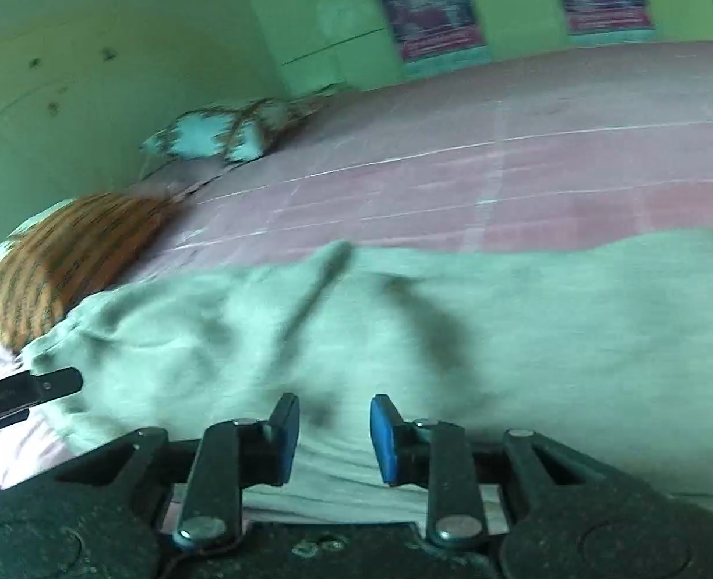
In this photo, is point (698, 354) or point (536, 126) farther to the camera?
point (536, 126)

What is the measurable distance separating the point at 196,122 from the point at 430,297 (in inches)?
37.78

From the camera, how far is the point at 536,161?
473 mm

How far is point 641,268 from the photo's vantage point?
10.15 inches

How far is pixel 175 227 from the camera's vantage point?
30.26 inches

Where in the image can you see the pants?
(459,341)

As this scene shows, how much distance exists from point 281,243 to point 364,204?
4.48 inches

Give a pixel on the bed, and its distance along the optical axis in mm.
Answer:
(578, 149), 464 mm

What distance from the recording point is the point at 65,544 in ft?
0.141

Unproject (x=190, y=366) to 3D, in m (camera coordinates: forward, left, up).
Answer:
(0.347, 0.141, -0.065)

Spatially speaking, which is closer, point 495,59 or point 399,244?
point 399,244

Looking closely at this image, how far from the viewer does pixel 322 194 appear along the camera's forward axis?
2.014 ft

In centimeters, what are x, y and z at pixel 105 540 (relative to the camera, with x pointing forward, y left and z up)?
(4.6, 3.5, -3.6)

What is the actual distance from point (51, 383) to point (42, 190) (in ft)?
3.274

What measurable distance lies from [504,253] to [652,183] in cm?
18.8

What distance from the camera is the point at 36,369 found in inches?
14.43

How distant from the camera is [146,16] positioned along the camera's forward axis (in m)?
1.221

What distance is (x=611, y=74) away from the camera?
2.368ft
